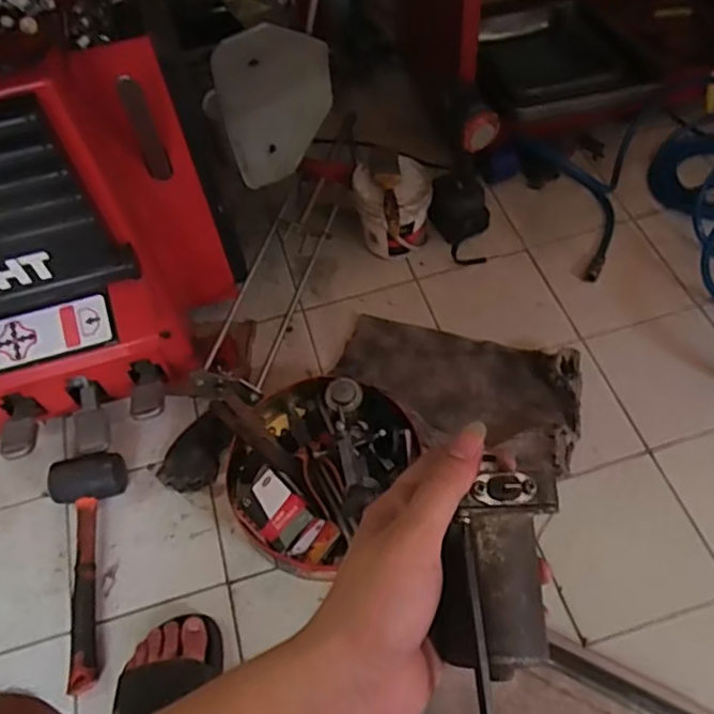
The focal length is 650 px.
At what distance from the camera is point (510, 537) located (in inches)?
12.05

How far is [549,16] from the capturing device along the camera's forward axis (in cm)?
129.8

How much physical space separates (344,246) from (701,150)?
69.3 cm

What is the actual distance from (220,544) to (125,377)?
280 mm

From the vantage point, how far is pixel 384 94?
138.0 cm

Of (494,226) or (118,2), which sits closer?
(118,2)

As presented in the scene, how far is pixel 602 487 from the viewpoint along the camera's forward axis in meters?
0.879

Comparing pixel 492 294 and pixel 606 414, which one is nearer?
pixel 606 414

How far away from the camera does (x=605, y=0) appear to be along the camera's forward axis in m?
1.332

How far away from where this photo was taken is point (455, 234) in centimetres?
110.0

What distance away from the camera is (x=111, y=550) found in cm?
87.1

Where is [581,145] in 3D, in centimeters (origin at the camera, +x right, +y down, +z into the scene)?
(40.7, -38.2, 117.2)

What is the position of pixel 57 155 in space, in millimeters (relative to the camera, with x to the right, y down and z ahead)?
(-288, -193, 621)

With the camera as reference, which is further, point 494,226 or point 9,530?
point 494,226

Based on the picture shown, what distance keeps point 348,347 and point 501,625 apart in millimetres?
745

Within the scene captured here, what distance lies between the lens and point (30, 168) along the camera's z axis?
621mm

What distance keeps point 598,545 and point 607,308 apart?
0.376 meters

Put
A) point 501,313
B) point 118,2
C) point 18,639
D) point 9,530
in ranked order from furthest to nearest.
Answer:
point 501,313 > point 9,530 > point 18,639 > point 118,2

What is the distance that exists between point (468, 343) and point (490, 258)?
179 mm

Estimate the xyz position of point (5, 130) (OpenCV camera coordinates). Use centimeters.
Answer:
(-32.0, -20.6, 58.9)

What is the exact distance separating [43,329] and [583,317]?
0.767 m

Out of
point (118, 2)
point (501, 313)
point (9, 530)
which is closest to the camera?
point (118, 2)

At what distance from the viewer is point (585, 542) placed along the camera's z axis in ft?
2.780
